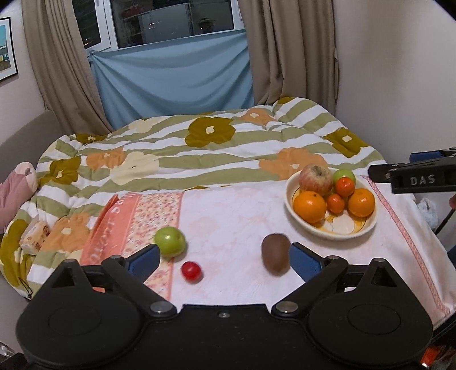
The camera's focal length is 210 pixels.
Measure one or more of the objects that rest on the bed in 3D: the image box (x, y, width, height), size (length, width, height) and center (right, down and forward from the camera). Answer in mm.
- brown oval fruit: [261, 234, 30, 42], [58, 42, 34], [75, 110, 312] mm

